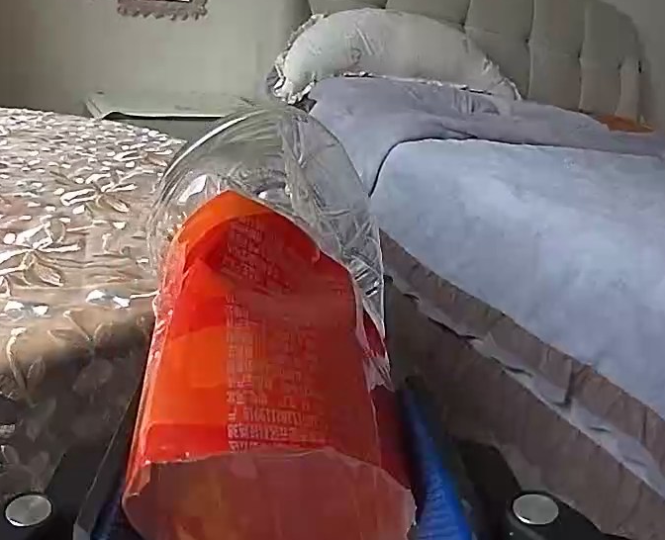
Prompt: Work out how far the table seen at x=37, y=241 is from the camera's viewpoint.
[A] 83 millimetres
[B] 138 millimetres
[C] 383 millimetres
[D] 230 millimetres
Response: C

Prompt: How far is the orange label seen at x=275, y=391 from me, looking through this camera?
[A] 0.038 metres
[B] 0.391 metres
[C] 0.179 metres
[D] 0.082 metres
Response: D

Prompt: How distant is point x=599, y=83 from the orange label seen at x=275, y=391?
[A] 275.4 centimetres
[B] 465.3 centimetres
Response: A

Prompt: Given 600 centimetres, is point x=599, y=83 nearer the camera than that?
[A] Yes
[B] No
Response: A

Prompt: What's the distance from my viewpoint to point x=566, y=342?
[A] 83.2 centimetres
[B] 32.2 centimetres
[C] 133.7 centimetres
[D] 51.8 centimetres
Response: A

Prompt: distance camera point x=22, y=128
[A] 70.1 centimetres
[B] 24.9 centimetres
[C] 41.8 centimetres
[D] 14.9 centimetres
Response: A

